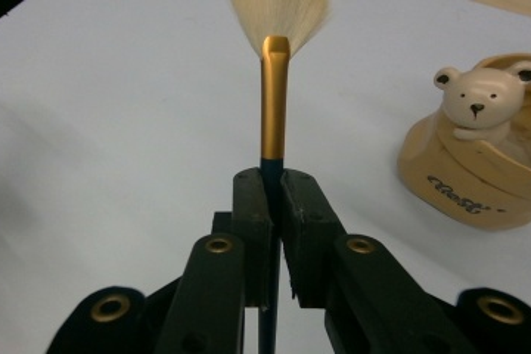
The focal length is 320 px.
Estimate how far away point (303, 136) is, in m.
0.246
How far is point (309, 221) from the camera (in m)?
0.065
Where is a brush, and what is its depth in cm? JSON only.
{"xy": [280, 22], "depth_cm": 8.0}
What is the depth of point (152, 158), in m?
0.259
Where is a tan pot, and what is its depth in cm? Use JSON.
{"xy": [491, 189], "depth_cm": 15.6}
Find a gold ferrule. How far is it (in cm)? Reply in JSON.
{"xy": [276, 47], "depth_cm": 8.0}
